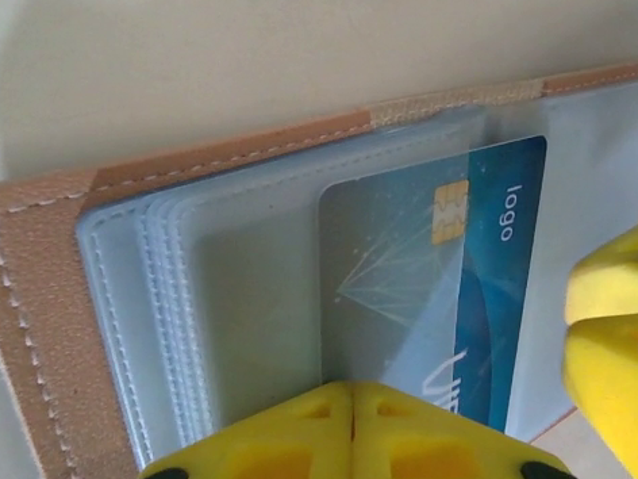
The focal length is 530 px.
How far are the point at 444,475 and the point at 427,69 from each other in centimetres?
6.5

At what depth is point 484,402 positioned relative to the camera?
12.3cm

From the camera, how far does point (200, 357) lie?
79 millimetres

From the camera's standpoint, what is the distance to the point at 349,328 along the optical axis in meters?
0.090

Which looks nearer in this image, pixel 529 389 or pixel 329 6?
pixel 329 6

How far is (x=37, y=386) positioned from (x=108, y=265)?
19 millimetres

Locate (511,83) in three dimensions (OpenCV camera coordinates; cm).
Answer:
(3.8, -3.1, 10.2)

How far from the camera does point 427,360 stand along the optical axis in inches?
4.06

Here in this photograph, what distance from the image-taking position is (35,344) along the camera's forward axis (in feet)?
0.233

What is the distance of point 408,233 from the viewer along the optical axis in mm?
88

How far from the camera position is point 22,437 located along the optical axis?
0.078 meters

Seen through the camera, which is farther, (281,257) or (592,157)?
(592,157)

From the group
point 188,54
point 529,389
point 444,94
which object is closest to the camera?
point 188,54

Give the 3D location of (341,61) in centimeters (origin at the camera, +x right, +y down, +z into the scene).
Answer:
(0.4, -2.8, 8.3)

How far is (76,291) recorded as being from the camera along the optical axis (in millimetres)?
71

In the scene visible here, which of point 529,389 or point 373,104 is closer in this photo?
point 373,104

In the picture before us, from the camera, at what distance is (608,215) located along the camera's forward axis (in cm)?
12.9

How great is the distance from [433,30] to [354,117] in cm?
2.2

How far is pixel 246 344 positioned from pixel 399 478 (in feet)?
0.095

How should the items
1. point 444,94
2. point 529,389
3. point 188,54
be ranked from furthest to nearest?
point 529,389, point 444,94, point 188,54

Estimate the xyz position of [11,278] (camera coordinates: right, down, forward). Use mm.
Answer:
(-37, 5, 67)

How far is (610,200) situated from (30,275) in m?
0.124

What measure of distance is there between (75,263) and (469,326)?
0.074 m
